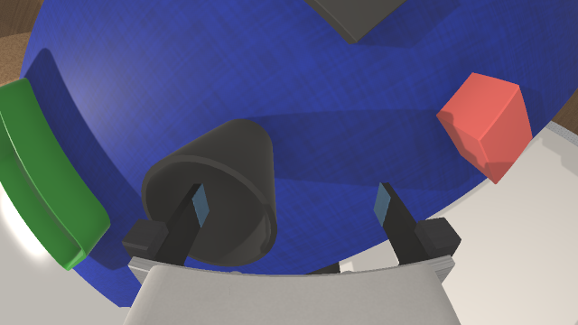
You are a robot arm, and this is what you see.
The camera is separated from the point at (409, 0) by 11 cm.
A straight line from the cup located at (227, 197) to the bin located at (56, 177) would be 26 cm long.
The camera sees the cup located at (227, 197) at a depth of 16 cm.
Given the block located at (488, 124) and the bin located at (56, 177), the farther one from the lens is the bin.
In the comparison between the point at (108, 267) and the point at (320, 246), the closer to the camera is the point at (320, 246).
The depth of the point at (209, 82) exceeds that of the point at (284, 25) by 2 cm.
The camera sees the point at (372, 64) at a depth of 14 cm.
